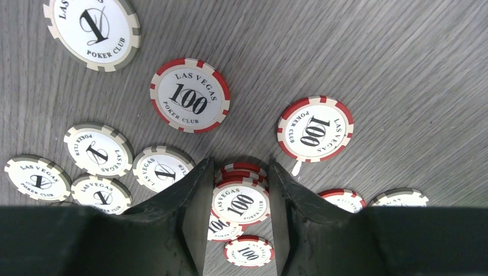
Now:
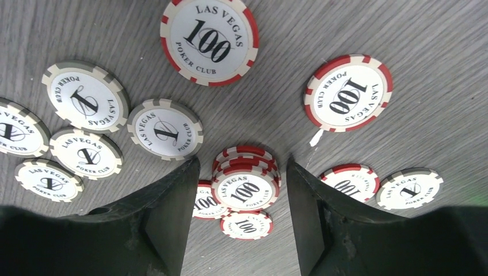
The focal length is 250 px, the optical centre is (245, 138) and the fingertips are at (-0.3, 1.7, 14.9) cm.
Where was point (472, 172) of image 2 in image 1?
[456, 188]
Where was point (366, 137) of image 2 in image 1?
[342, 164]
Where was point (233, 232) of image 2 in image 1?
[238, 260]
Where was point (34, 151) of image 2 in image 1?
[59, 196]
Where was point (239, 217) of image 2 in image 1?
[240, 245]
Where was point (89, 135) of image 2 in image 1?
[102, 180]
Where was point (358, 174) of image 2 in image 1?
[343, 198]
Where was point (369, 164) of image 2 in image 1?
[352, 188]
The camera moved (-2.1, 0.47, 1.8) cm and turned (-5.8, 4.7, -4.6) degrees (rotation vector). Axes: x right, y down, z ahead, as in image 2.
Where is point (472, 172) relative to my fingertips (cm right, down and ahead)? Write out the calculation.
In image 1: (456, 188)
Lens distortion: small
Corrected for the turn = (456, 188) rotated by (5.8, -4.7, 4.6) degrees = (417, 175)
Shift in x = 417 - 472 = -55 px
Pixels from centre = 417 - 245 = 172 px
Depth = (focal length · move right - pixels from centre · move ahead) / shift = (250 · (-2.1) - 172 · 1.8) / (-55) = (-525 - 309.6) / (-55) = -834.6 / (-55) = 15.2 cm
Right of the camera ≈ 14.0 cm
Down from the camera ≈ 2.1 cm
From the fingertips = (right, down, depth) - fingertips = (14.0, 2.1, 15.2) - (-0.3, 1.7, 14.9) = (14.3, 0.4, 0.3) cm
Between the fingers? no
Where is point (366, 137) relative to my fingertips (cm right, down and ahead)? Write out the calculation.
In image 1: (342, 164)
Lens distortion: small
Corrected for the turn = (342, 164) rotated by (5.8, -4.7, 4.6) degrees = (317, 145)
Shift in x = 317 - 366 = -49 px
Pixels from centre = 317 - 245 = 72 px
Depth = (focal length · move right - pixels from centre · move ahead) / shift = (250 · (-2.1) - 72 · 1.8) / (-49) = (-525 - 129.6) / (-49) = -654.6 / (-49) = 13.4 cm
Right of the camera = (x - centre x) · depth / focal length = (366 - 245) · 13.4 / 250 = 6.5 cm
Down from the camera = (y - centre y) · depth / focal length = (137 - 138) · 13.4 / 250 = -0.1 cm
From the fingertips = (right, down, depth) - fingertips = (6.5, -0.1, 13.4) - (-0.3, 1.7, 14.9) = (6.8, -1.8, -1.5) cm
Between the fingers? no
